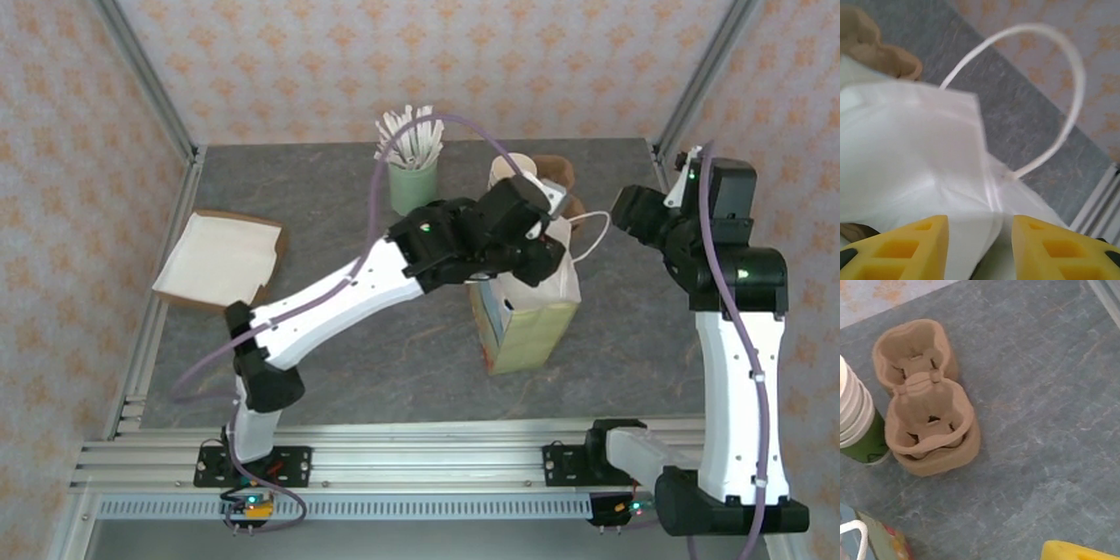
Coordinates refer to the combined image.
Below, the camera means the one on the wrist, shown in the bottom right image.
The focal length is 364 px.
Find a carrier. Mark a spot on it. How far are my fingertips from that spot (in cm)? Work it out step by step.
Where the fingertips would meet: at (937, 556), depth ~ 9.3 cm
Carrier: at (923, 414), depth ~ 45.9 cm
Ahead = object depth - fingertip depth = 45.9 - 9.3 = 36.6 cm
Right of the fingertips ~ -1.6 cm
Down from the fingertips ~ -4.3 cm
Straight-line distance = sqrt(ahead**2 + right**2 + down**2) = sqrt(36.6**2 + (-1.6)**2 + (-4.3)**2) = 36.9 cm
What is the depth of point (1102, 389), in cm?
47.9
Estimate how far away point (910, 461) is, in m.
0.421
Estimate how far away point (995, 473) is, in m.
0.468
